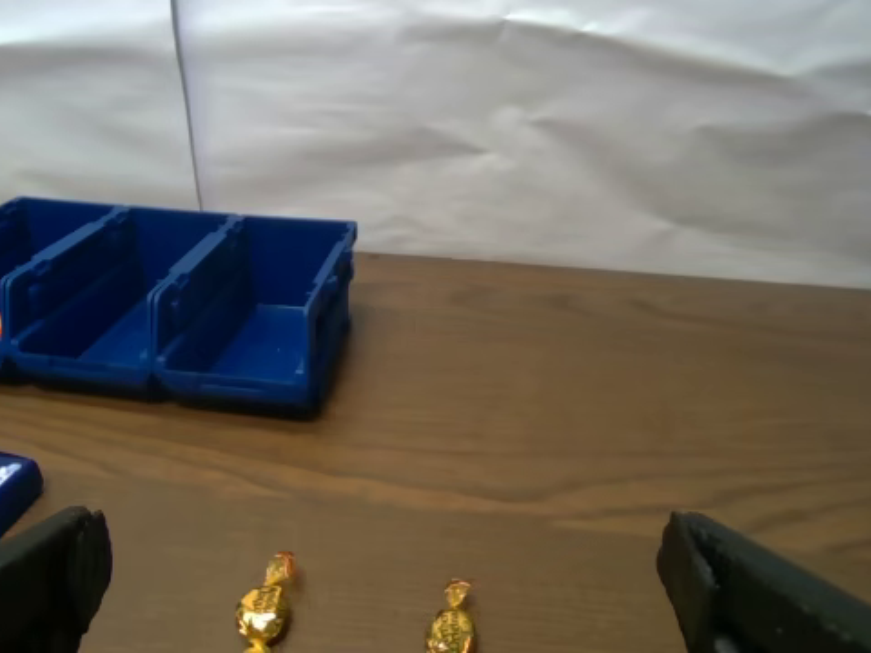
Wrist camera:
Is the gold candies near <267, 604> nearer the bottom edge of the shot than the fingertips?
yes

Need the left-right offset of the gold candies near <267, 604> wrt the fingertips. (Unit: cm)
left 6 cm

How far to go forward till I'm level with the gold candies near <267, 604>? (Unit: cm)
~10 cm

